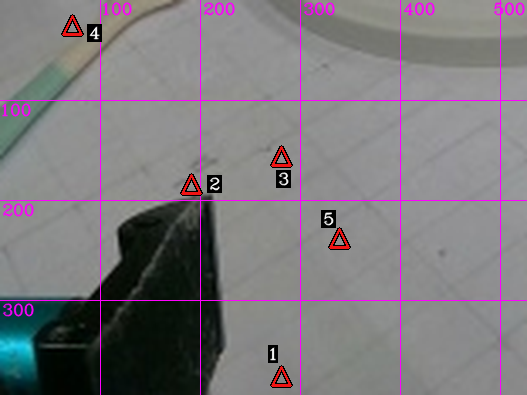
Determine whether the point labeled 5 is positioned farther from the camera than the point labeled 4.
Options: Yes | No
No
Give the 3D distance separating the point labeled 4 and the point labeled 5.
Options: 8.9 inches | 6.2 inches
6.2 inches
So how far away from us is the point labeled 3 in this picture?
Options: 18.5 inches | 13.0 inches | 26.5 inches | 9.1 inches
9.1 inches
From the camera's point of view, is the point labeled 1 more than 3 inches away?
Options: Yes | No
Yes
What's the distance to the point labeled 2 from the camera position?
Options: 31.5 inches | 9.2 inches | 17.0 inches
9.2 inches
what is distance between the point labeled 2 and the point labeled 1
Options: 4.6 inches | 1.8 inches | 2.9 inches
2.9 inches
